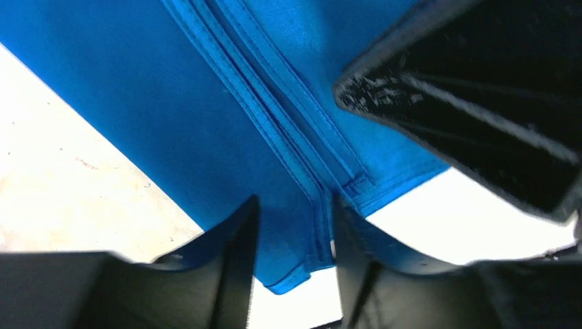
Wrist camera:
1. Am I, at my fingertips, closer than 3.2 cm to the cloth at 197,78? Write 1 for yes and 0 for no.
0
